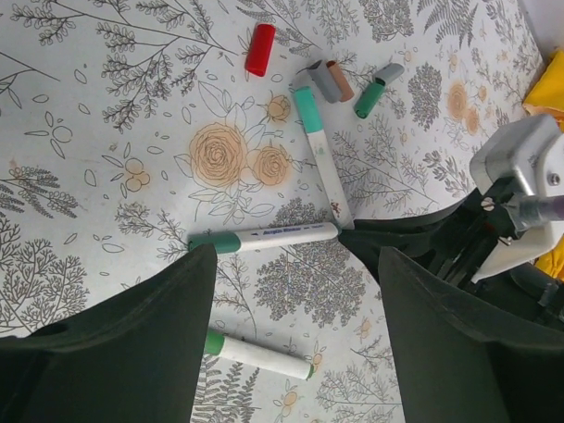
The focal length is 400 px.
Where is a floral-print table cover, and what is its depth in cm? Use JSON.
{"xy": [106, 144], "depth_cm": 20.3}
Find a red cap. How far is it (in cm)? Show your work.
Pixel: (256, 66)
Edges: (253, 73), (266, 24)
Apparent size = sqrt((266 - 253)^2 + (73 - 24)^2) = 51 px
Actual size ≈ 3.2 cm
Depth = focal length * actual size / apparent size = 400 * 3.2 / 51 = 25.1 cm
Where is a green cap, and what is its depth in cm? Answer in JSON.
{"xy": [373, 92], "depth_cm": 32.0}
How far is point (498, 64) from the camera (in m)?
0.474
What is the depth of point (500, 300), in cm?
21.7
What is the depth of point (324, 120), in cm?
30.0
